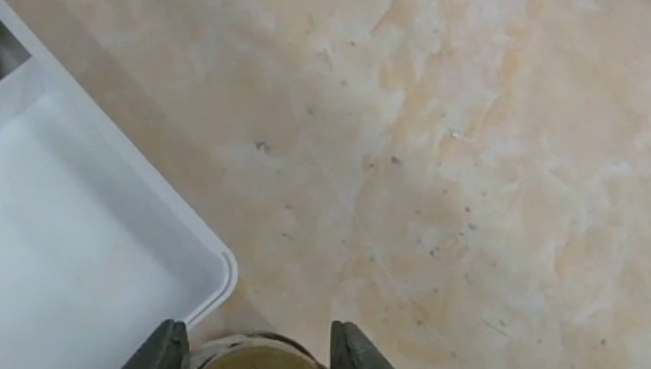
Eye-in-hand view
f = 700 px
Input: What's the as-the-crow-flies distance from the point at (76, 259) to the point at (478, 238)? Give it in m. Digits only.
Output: 0.166
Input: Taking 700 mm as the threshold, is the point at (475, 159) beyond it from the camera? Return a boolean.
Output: False
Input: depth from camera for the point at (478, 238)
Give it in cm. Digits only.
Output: 30.0
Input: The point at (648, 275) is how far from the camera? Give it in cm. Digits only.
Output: 31.7
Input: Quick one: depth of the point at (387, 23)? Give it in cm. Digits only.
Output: 31.0
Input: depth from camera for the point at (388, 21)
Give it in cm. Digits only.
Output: 31.1
